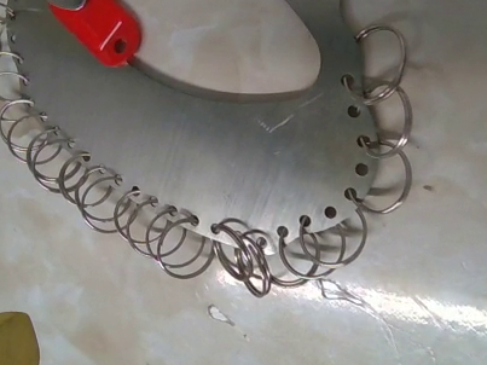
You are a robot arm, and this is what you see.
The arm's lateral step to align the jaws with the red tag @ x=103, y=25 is 6.4cm left.
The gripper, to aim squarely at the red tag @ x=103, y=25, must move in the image up.
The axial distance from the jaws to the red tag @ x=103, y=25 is 11.7cm.
